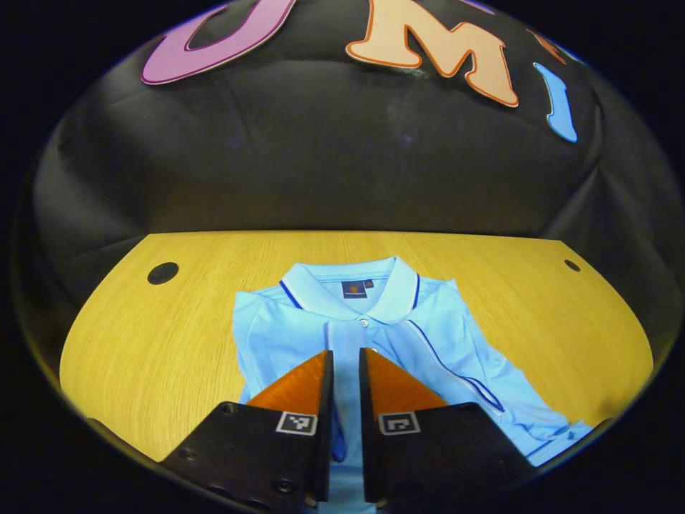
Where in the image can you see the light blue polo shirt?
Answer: (436, 335)
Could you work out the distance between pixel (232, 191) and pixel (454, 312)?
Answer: Somewhere around 35.7 cm.
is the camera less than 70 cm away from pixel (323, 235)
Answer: Yes
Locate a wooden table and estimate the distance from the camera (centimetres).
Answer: (164, 343), 16.0 cm
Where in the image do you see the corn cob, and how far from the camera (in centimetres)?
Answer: I can't see the corn cob here.
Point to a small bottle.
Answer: I can't spot any small bottle.
